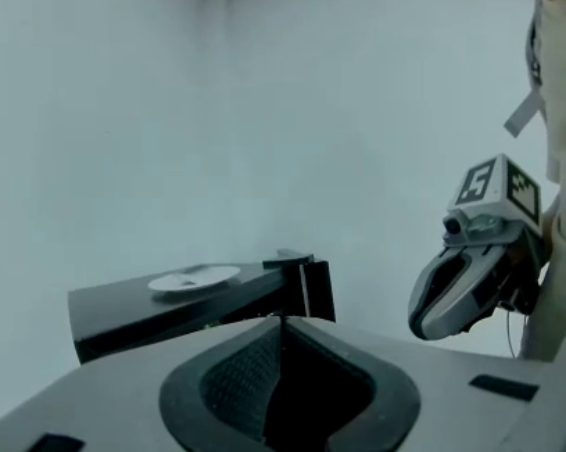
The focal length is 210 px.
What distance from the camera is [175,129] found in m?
0.653

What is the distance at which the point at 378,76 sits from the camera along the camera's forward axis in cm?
67.5

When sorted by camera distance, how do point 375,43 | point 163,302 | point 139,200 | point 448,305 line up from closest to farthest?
1. point 448,305
2. point 163,302
3. point 139,200
4. point 375,43

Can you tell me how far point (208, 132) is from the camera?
2.646ft

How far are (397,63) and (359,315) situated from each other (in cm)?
100.3

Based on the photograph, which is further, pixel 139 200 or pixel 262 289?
pixel 139 200

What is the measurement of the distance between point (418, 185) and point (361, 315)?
1.685 feet

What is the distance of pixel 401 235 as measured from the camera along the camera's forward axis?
68.1 cm

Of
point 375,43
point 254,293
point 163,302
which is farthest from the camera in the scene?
point 375,43

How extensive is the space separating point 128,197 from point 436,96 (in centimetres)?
109.4

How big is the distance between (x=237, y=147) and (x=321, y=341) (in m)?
0.864

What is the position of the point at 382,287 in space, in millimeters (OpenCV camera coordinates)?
(357, 224, 705)

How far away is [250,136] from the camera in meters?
0.817

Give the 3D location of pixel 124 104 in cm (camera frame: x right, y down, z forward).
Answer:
(-46.2, -35.2, 46.6)

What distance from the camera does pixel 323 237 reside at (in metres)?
0.753

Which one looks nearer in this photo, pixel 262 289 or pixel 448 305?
pixel 448 305

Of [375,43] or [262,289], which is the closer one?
[262,289]

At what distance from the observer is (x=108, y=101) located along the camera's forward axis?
0.419 m

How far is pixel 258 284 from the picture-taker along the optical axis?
1.146 feet

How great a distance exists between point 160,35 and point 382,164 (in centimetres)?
100.4

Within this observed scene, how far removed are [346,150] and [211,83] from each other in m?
0.691

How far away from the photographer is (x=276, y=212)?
2.616 feet

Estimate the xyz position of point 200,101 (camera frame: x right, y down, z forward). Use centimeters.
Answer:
(-35.4, -53.5, 78.2)
